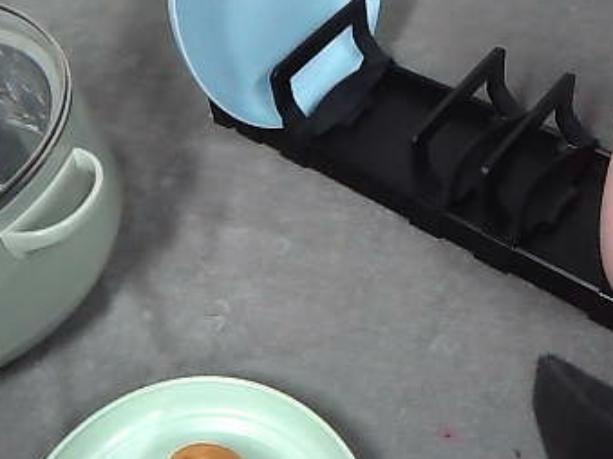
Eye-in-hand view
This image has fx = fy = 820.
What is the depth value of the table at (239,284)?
551 mm
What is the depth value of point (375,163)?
597 mm
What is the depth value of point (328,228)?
575 mm
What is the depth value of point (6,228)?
440 mm
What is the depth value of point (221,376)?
482 mm
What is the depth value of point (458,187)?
560 mm
